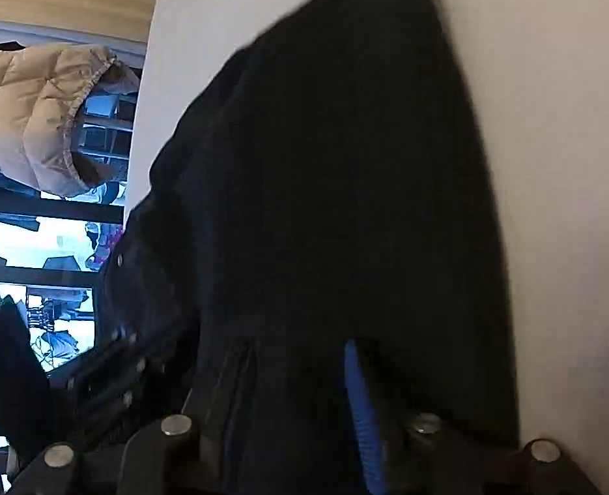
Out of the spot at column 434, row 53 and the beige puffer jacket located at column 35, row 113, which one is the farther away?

The beige puffer jacket located at column 35, row 113 lies farther out.

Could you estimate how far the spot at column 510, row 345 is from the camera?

It's roughly 102 millimetres from the lens.

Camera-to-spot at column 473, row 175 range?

113 millimetres, roughly.

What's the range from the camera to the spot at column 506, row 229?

That's 109 millimetres.

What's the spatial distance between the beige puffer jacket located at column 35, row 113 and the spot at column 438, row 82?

I get 1227 millimetres.

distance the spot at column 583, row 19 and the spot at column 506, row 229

approx 73 millimetres

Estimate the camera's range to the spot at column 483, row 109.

Somewhere near 117 millimetres.

